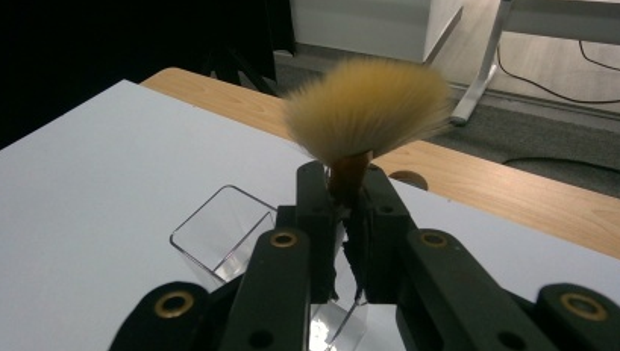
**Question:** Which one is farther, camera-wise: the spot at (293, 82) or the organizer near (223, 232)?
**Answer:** the spot at (293, 82)

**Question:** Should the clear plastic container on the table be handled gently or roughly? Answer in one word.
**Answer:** Gently

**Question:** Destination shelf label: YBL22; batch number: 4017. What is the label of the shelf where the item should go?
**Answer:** The item should go to the shelf labelled YBL22.

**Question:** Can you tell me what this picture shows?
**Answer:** A dark gripper holds a brush with pale yellow, fanned-out bristles over a white-topped table, with a clear plastic container underneath.

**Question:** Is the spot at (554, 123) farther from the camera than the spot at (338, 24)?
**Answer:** no

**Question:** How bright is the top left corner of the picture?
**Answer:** Very dark, almost black

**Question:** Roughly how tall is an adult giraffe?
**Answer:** About 4.5 to 5.5 metres

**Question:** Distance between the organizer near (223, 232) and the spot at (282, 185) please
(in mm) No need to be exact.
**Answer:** Estimated: 132 millimeters.

